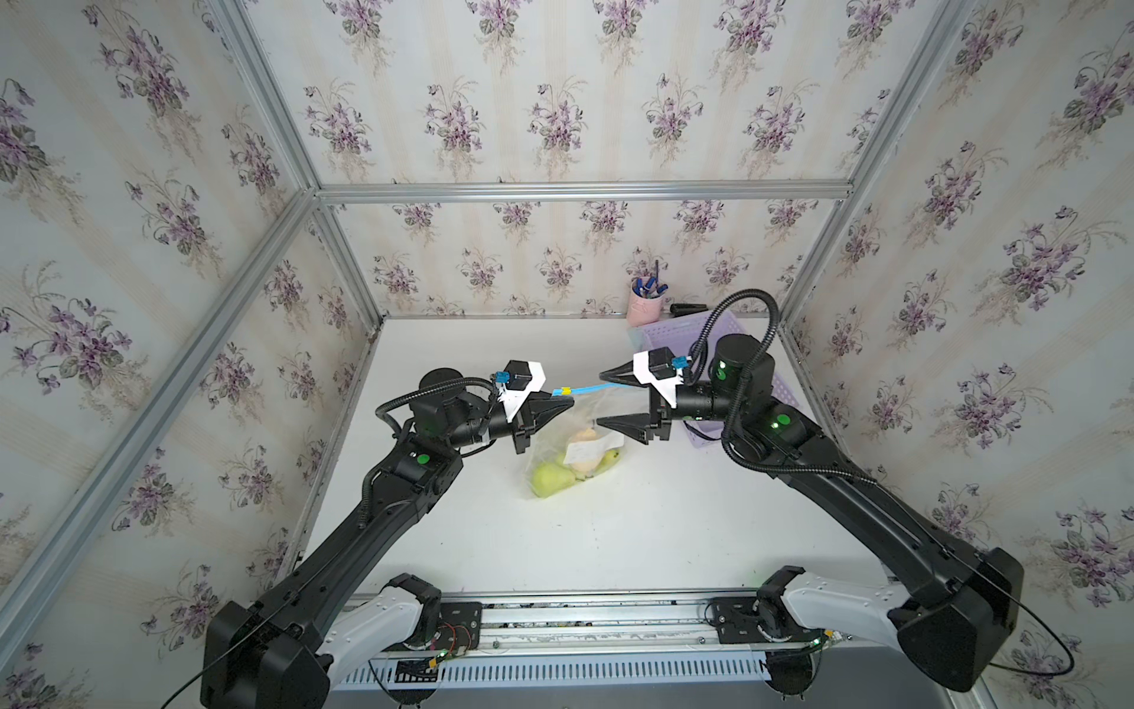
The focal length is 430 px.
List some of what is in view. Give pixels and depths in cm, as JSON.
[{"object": "black object behind basket", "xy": [677, 309], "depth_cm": 124.4}, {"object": "pink metal pen cup", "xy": [640, 310], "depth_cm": 115.0}]
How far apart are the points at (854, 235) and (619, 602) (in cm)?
94.8
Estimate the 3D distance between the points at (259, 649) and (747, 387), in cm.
58.4
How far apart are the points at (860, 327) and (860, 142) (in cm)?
39.8
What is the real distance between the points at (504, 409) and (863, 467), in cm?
86.0
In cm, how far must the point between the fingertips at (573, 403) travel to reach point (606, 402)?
6.6
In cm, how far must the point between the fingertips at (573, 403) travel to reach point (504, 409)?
10.9
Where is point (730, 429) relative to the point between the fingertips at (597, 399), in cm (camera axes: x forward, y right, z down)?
-8.5, 16.0, 2.9
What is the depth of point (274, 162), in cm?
84.6
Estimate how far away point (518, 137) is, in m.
0.908
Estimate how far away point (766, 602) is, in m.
0.670
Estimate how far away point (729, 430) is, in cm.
53.8
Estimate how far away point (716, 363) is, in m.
0.541
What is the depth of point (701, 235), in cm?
109.7
